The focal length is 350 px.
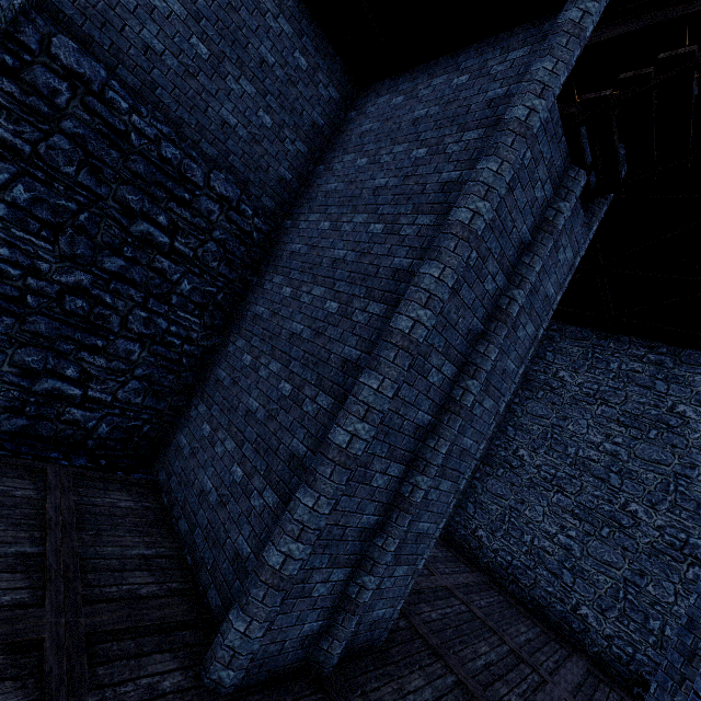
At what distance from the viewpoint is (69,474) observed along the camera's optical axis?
5711mm

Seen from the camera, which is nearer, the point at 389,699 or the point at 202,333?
the point at 389,699

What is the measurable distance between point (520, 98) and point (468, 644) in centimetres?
974

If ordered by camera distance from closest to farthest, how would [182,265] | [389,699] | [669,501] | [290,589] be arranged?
[290,589], [389,699], [182,265], [669,501]

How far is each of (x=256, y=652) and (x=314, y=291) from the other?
4.95 m

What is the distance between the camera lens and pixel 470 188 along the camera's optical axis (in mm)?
4281

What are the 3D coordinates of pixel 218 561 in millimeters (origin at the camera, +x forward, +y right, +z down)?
(4914, -1850, 2956)

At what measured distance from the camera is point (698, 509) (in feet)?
32.8

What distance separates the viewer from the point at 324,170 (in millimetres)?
7879

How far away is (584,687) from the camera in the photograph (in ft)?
27.0

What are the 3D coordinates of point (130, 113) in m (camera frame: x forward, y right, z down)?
(5.75, -3.60, -3.89)

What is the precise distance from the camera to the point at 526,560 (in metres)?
12.0

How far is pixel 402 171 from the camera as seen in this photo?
5977mm

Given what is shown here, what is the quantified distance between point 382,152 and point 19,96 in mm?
5471

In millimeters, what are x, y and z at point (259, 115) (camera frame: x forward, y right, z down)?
(7238, -1889, -4852)

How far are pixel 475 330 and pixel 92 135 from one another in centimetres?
651

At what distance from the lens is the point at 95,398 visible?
6246mm

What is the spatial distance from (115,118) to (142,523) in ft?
21.1

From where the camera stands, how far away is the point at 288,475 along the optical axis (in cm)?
474

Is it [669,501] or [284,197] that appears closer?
[284,197]

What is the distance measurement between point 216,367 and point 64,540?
359 centimetres

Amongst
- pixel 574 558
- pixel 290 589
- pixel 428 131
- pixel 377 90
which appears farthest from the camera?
pixel 574 558

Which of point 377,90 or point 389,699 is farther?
point 377,90
